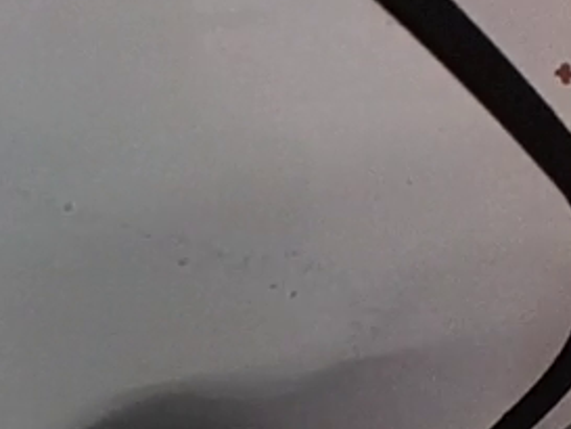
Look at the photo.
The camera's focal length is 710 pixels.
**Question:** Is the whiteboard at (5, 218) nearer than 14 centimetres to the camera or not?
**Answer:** Yes

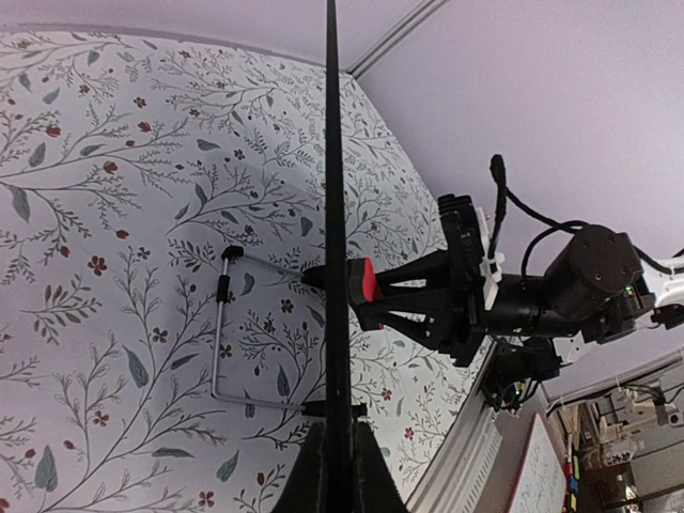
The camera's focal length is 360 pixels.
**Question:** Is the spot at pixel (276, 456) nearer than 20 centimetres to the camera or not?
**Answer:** No

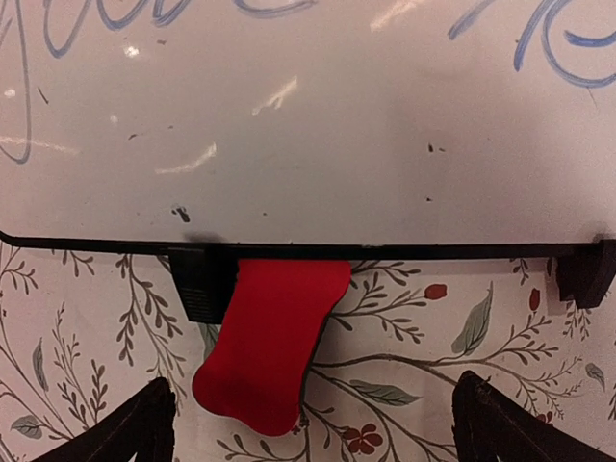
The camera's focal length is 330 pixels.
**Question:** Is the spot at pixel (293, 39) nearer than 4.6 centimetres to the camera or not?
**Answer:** No

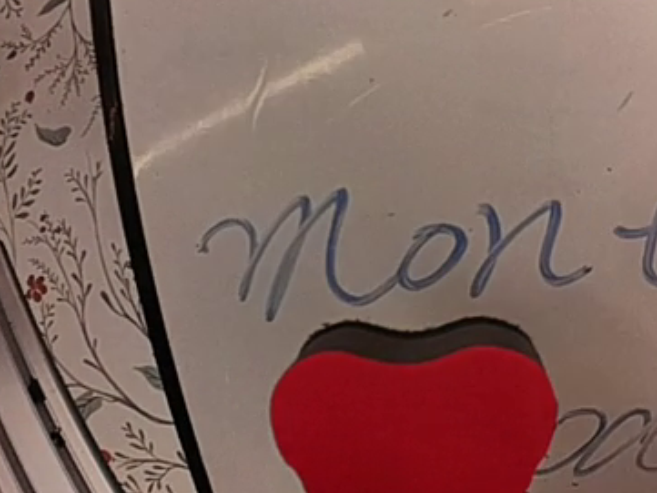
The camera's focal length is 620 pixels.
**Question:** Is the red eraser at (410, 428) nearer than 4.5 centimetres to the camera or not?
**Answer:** No

